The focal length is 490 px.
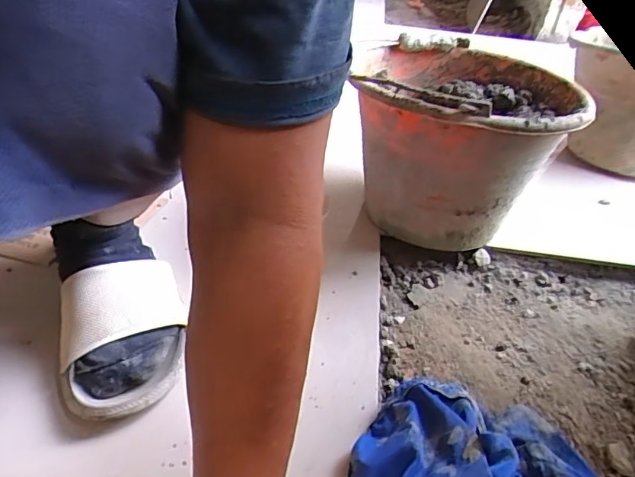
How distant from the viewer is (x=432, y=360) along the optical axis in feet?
1.704

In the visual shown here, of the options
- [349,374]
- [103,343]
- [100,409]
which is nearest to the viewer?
[100,409]

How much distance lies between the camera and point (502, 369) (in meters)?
0.510

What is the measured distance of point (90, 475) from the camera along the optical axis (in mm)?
375

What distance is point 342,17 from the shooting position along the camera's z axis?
0.733ft

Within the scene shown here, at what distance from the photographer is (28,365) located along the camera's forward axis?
17.23 inches

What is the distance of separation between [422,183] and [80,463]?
435 millimetres

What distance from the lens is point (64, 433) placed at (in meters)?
0.399

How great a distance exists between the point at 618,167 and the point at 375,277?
546 mm

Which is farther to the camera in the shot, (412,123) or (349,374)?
(412,123)

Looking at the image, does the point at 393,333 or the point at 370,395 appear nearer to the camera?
the point at 370,395

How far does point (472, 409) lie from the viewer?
1.294 ft

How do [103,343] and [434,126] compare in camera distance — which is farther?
[434,126]

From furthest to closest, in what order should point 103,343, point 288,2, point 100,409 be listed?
point 103,343 → point 100,409 → point 288,2

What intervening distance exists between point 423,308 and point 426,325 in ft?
0.076

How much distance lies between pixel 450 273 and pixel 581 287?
177mm

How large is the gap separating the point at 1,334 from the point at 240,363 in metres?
0.324

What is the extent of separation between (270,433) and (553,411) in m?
0.332

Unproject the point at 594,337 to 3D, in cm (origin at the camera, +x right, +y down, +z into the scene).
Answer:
(32.8, 11.7, 58.2)

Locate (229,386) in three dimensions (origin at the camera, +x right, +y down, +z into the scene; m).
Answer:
(-0.047, 0.079, 0.261)

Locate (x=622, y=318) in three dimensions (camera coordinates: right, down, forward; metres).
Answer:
(0.381, 0.099, 0.613)

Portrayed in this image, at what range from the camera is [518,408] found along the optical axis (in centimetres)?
46.2

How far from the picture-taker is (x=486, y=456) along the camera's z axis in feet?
1.110
